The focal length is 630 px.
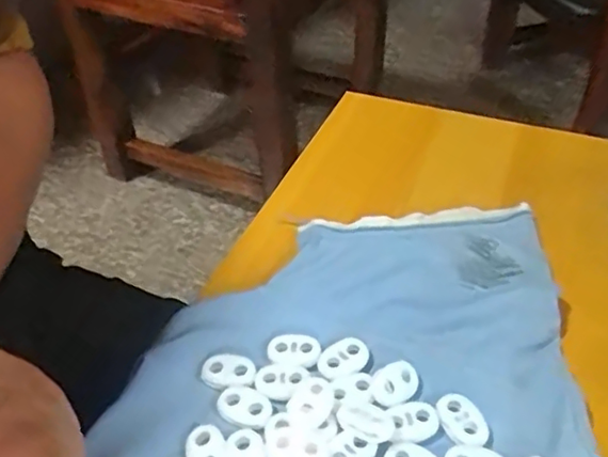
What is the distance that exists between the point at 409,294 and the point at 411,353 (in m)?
0.034

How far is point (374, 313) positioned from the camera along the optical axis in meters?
0.278

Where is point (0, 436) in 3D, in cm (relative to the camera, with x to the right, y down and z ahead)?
(-5.9, 4.1, 12.3)

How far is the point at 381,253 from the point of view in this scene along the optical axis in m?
0.306

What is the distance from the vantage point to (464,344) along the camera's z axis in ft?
0.867

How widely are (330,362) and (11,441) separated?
150 mm

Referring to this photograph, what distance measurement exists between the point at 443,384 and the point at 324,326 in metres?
0.054

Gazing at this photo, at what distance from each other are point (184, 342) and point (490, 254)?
0.150 meters

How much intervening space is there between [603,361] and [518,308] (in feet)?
0.131

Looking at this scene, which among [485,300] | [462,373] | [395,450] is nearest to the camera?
[395,450]

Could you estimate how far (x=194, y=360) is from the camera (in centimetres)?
26.2

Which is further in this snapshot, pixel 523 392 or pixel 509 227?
pixel 509 227

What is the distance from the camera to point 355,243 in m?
0.310

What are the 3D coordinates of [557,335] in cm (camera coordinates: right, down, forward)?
(10.7, 4.5, 26.5)

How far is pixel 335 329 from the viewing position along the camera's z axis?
0.268 metres

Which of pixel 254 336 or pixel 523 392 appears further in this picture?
pixel 254 336

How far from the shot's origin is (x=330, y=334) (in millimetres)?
267

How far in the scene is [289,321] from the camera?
0.274 metres

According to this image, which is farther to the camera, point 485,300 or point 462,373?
point 485,300

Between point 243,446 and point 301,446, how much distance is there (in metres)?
0.023

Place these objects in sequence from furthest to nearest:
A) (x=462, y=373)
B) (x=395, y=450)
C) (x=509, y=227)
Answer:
(x=509, y=227)
(x=462, y=373)
(x=395, y=450)

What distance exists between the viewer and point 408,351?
0.866 feet

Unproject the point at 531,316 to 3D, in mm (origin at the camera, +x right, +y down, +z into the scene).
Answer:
(97, 38, 269)
